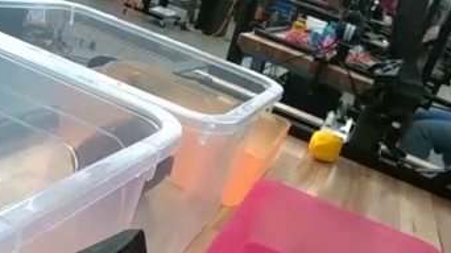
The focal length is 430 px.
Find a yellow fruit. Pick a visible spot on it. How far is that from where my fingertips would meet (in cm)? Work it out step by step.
Where the fingertips would meet: pixel (307, 252), depth ≈ 11.0 cm
Yellow fruit: pixel (325, 141), depth ≈ 68.7 cm
Forward = object depth − fingertip depth = 68.7 − 11.0 = 57.7 cm
Right of the fingertips ≈ 8.1 cm
Down from the fingertips ≈ -7.7 cm
Straight-line distance = √(forward² + right² + down²) = √(57.7² + 8.1² + (-7.7)²) = 58.8 cm
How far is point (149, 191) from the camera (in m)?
0.296
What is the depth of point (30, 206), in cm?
15.0
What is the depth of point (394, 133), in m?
0.744
